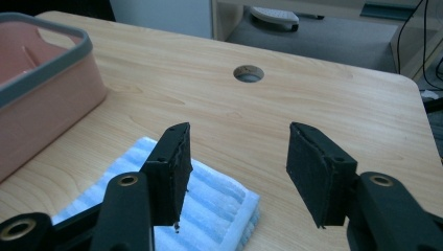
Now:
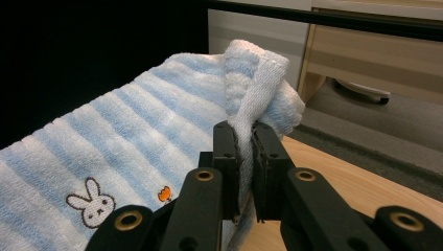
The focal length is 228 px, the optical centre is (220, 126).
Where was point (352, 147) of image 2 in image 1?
hidden
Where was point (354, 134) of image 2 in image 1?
hidden
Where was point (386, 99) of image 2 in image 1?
[296, 26]
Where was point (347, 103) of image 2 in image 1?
[263, 34]
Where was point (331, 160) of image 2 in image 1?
[204, 41]
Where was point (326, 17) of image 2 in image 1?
out of view
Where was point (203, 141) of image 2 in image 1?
out of view
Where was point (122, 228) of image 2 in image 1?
on the gripper
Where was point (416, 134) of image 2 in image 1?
[320, 52]
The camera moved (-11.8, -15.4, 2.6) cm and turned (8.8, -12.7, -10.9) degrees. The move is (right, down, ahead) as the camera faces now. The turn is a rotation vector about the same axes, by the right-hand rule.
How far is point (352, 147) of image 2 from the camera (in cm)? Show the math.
In image 1: hidden, so can't triangulate
Estimated depth ≈ 126.6 cm
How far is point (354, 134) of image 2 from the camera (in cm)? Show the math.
In image 1: hidden, so can't triangulate
Estimated depth ≈ 135.1 cm
